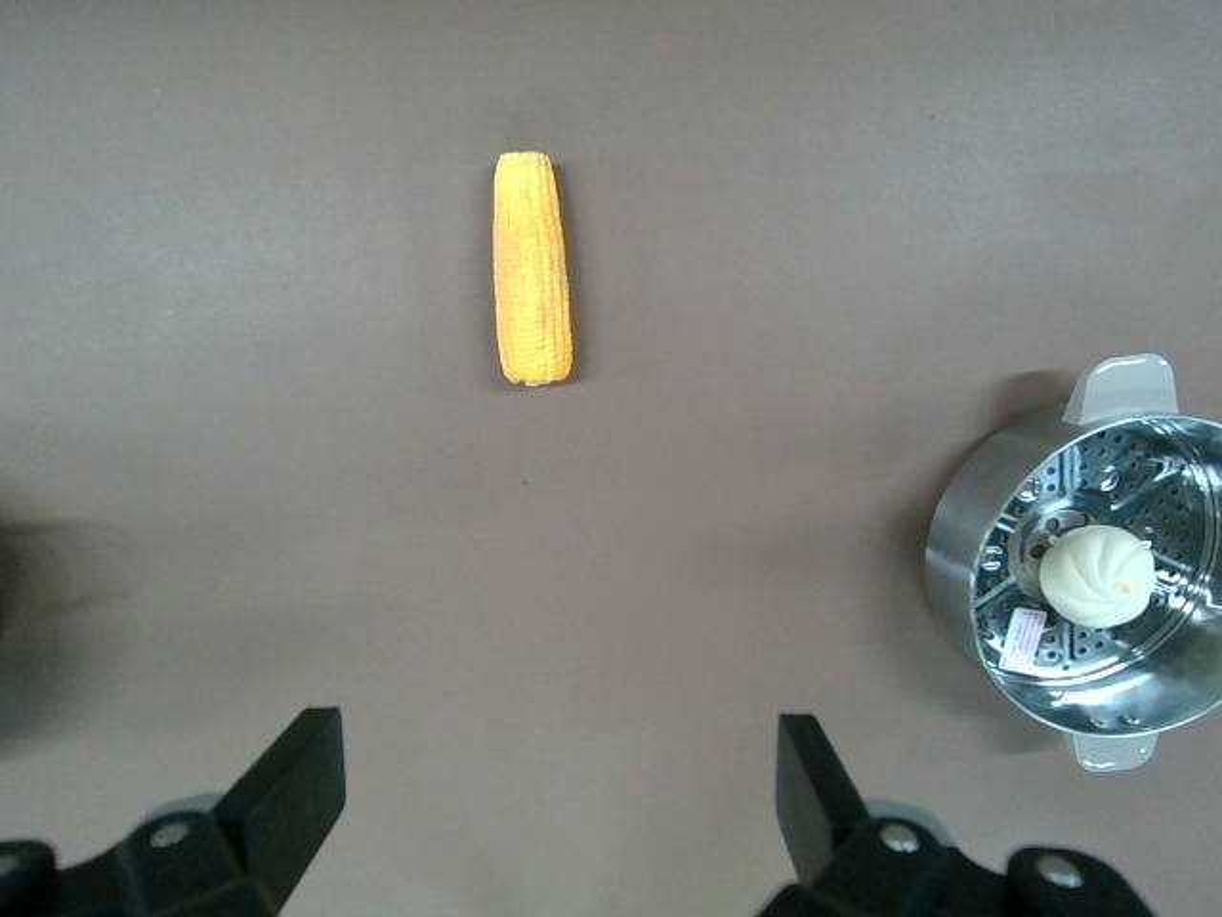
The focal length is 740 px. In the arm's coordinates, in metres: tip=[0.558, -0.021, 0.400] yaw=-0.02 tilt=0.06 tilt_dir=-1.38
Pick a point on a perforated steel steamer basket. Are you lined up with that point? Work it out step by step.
Perforated steel steamer basket: at (957, 556)
Where the gripper would land: (589, 446)
Gap right in the image ≈ 0.266 m
Gap up in the image ≈ -0.077 m
Image right, in the arm's axes = (cos(yaw), sin(yaw)) = (cos(-0.02), sin(-0.02)) = (1.000, -0.020)
Image up, in the arm's axes = (-sin(yaw), cos(yaw)) = (0.020, 1.000)
Move = gap right × image right + gap up × image up = 0.266 × (1.000, -0.020) + (-0.077) × (0.020, 1.000) = (0.264, -0.082) m
Target = tip + move = (0.558, -0.021) + (0.264, -0.082) = (0.822, -0.103) m
Distance to move = √(0.264² + (-0.082)²) = 0.276 m
Lined up (within 0.02 m)? 0.276 ≥ 0.02, so no
